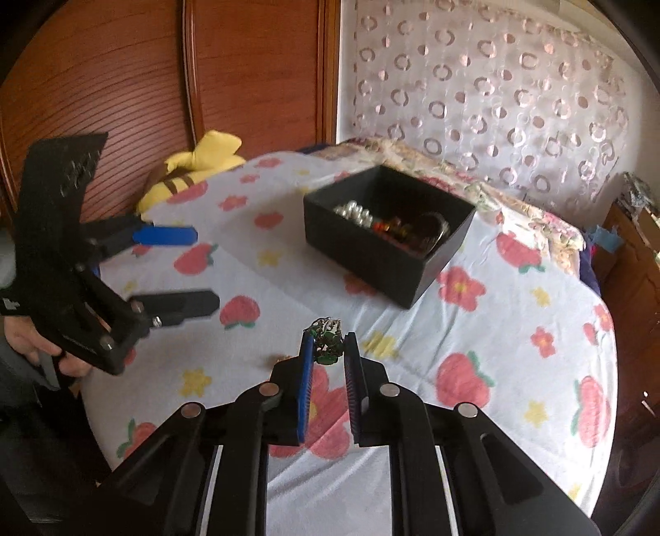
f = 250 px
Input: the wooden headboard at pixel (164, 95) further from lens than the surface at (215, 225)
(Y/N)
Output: Y
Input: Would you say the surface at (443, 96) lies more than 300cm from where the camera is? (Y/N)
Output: N
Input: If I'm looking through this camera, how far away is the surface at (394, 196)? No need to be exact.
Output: Approximately 28cm
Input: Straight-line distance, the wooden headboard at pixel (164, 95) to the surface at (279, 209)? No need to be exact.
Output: Approximately 72cm
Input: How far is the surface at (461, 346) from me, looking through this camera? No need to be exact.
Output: Approximately 18cm
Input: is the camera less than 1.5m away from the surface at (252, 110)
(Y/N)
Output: Y
